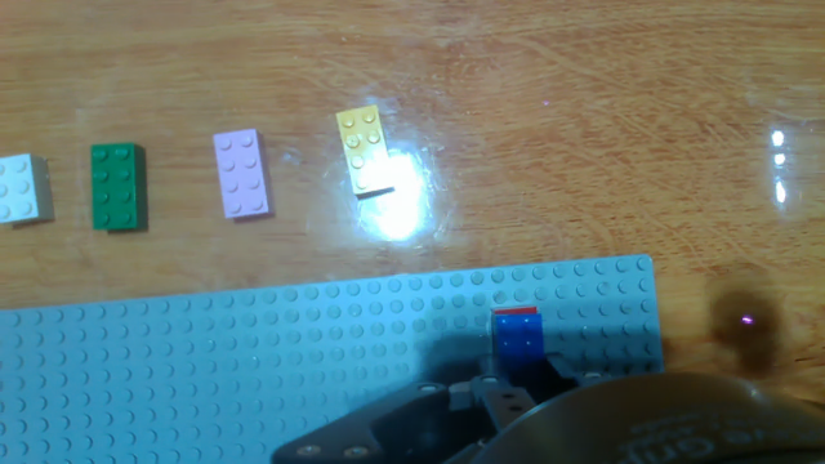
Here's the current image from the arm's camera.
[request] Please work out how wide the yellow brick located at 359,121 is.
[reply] 1.5 centimeters
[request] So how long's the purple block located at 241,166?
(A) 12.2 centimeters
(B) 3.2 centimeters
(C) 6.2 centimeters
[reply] B
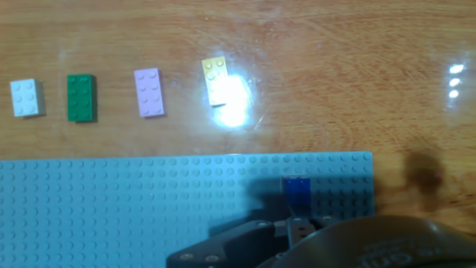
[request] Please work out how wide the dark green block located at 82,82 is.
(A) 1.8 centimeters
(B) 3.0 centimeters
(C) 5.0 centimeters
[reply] A
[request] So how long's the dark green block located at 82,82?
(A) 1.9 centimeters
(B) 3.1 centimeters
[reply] B
